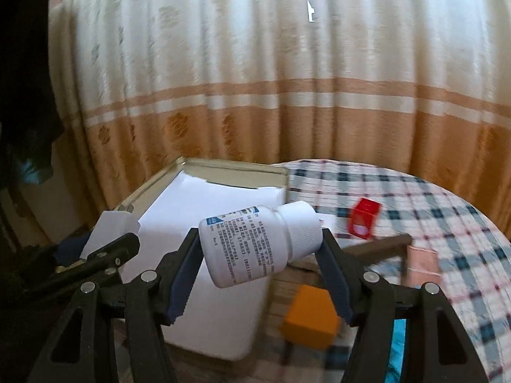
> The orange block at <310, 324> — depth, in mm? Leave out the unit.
130
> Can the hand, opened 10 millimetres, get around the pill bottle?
No
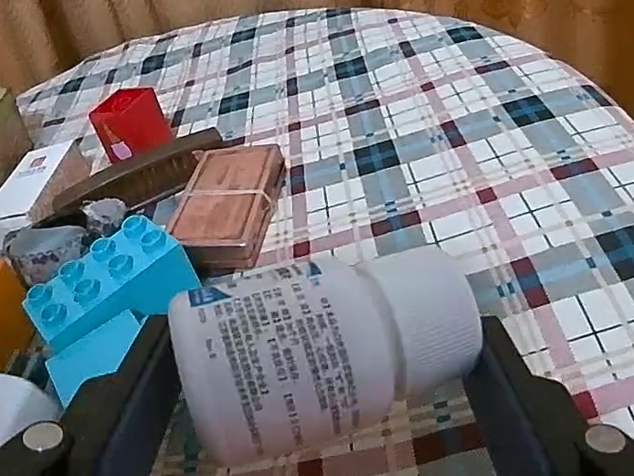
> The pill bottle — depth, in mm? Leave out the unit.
92
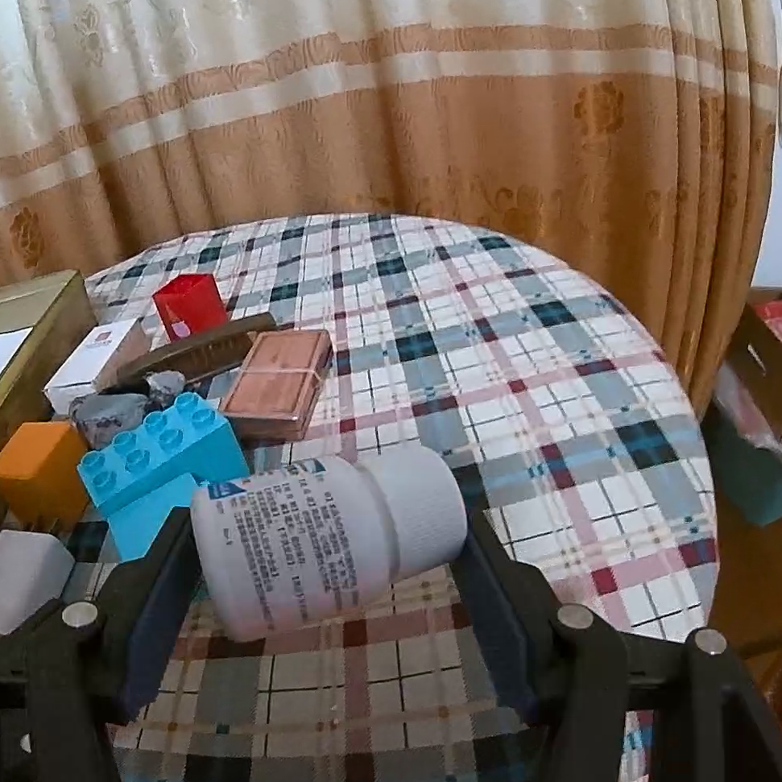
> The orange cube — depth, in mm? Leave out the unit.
192
